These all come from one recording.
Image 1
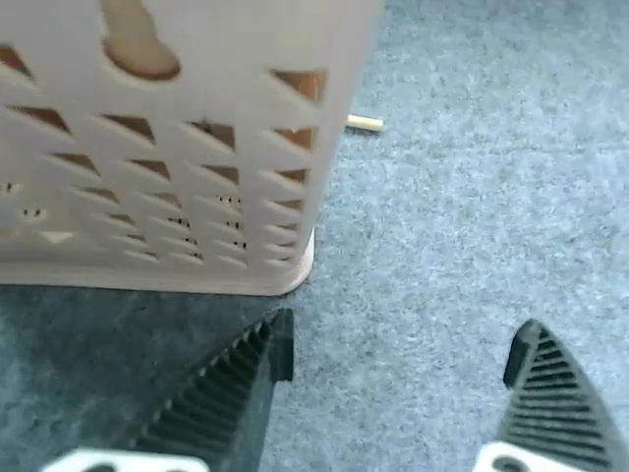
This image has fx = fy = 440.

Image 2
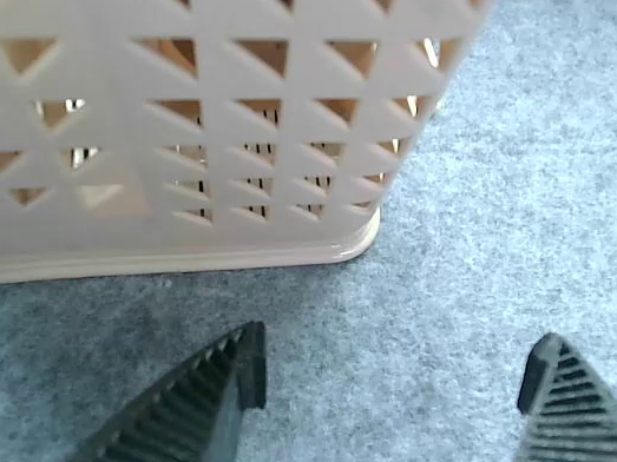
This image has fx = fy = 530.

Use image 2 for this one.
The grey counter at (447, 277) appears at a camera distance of seven inches.
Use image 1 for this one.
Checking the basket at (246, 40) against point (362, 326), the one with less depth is the basket at (246, 40).
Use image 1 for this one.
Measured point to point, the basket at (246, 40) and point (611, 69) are eleven inches apart.
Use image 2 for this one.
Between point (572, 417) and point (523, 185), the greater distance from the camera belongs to point (523, 185).
